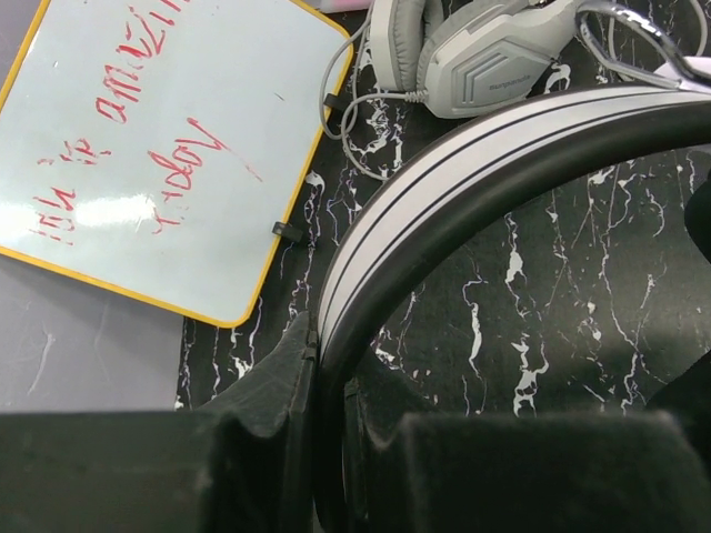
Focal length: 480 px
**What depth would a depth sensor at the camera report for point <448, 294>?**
439 mm

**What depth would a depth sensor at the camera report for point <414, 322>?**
447 mm

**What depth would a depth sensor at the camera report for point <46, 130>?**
414 mm

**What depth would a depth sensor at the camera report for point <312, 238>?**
520 mm

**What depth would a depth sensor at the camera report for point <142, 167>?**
450 mm

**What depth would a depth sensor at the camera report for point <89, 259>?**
434 mm

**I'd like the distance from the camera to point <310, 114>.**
518 mm

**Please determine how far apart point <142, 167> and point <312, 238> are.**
183 mm

